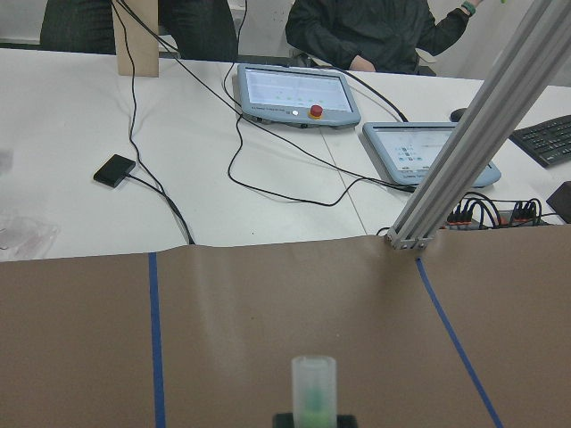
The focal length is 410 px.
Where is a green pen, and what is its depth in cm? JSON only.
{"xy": [314, 392], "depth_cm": 14.6}
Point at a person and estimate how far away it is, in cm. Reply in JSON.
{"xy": [375, 31], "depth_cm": 154.0}
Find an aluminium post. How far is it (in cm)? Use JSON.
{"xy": [473, 134], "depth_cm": 49.4}
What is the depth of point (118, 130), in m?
0.870
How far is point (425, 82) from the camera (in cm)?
129.1
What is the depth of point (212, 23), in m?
1.159
